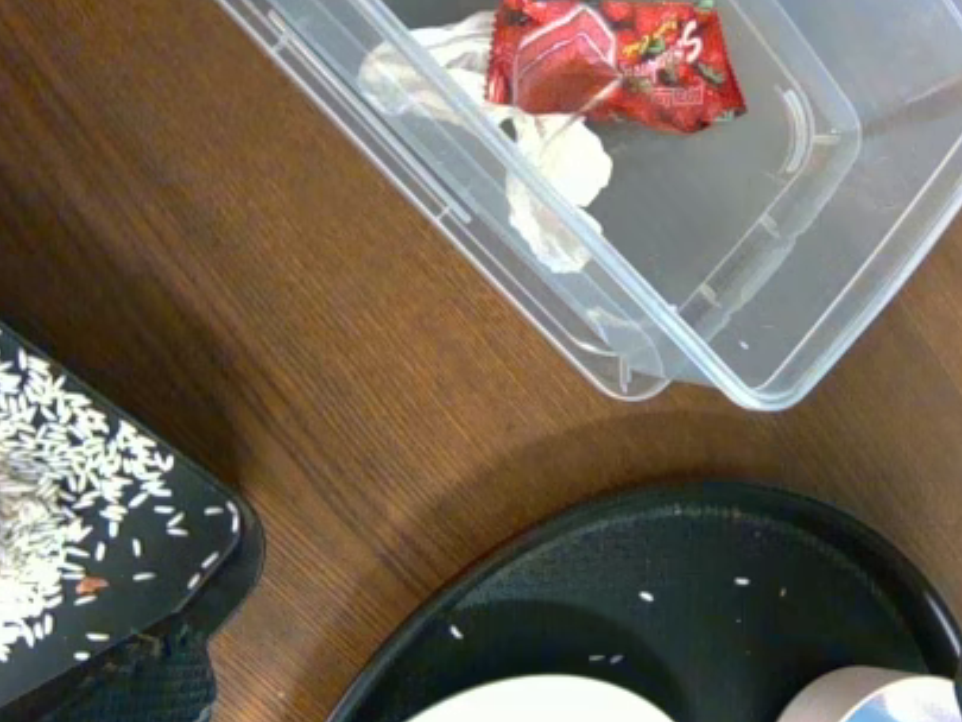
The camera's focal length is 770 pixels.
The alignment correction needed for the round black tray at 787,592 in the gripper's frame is 9.4cm to the right and 18.5cm down.
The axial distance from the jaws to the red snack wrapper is 26.1cm.
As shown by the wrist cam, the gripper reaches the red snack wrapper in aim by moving up.
